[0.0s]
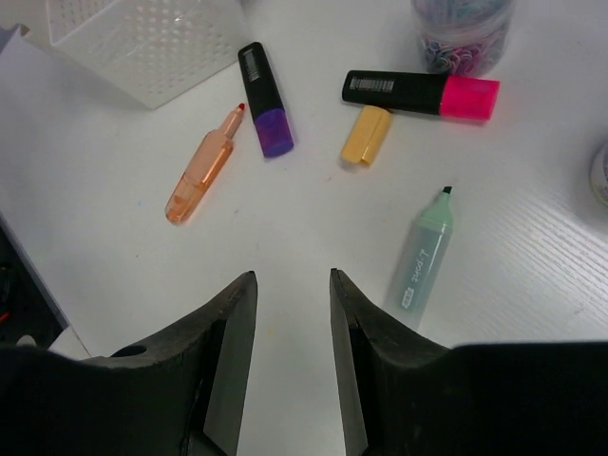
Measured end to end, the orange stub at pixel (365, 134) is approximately 4 cm.
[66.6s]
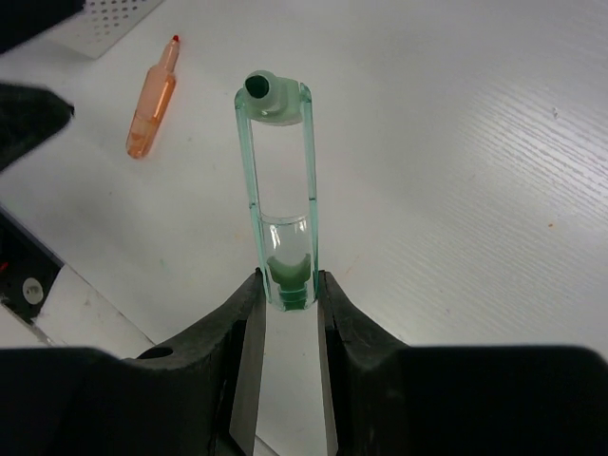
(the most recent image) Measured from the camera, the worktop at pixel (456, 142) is 27 cm away.
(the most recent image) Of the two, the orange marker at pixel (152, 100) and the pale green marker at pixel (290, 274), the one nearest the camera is the pale green marker.
